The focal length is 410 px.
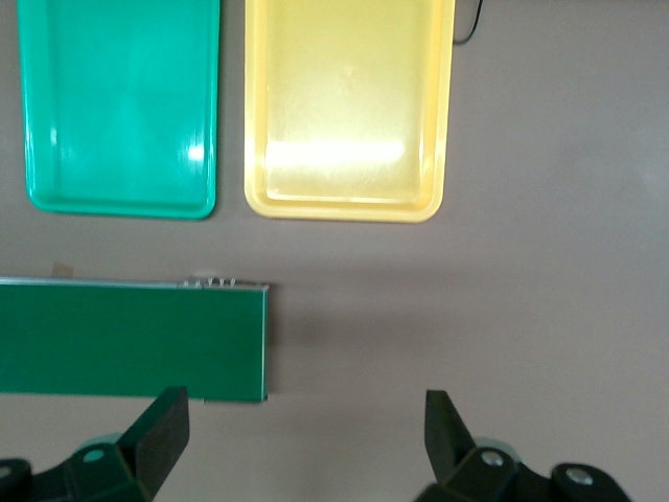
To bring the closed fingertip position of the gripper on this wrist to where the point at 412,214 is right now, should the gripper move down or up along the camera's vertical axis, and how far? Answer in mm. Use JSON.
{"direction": "up", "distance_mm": 111}

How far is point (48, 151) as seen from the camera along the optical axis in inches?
21.51

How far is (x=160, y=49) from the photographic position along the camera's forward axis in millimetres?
536

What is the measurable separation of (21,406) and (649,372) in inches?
37.10

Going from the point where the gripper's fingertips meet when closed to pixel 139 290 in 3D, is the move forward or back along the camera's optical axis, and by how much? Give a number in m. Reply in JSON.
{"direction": "forward", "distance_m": 0.346}

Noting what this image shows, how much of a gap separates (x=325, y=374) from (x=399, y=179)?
303 mm

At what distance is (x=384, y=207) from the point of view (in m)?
0.558

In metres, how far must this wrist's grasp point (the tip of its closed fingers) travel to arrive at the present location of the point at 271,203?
0.413

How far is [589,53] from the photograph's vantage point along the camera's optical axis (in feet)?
1.782

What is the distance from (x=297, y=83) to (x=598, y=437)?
688mm

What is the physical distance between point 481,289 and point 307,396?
11.81 inches

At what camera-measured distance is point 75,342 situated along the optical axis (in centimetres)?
51.7

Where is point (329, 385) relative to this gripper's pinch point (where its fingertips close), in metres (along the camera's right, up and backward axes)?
(0.000, -0.137, -0.436)

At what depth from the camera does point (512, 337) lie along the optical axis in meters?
0.593

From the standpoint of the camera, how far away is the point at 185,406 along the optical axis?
0.491 feet

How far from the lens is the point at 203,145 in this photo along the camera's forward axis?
0.552 m

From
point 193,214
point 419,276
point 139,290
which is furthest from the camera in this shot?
point 419,276

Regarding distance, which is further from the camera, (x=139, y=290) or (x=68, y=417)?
(x=68, y=417)

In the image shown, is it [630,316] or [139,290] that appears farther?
[630,316]

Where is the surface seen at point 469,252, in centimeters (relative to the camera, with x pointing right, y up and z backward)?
(18.9, 0.0, -57.6)

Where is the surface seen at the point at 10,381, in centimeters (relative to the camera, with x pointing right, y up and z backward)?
(-42.4, -16.7, -52.2)

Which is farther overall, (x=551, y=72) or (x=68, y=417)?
(x=68, y=417)

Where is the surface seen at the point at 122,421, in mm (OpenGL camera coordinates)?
(-323, -255, -603)

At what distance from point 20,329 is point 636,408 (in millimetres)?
877

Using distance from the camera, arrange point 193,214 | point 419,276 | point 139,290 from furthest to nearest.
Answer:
point 419,276, point 193,214, point 139,290

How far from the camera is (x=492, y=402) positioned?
605 mm

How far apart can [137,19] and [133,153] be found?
0.573ft
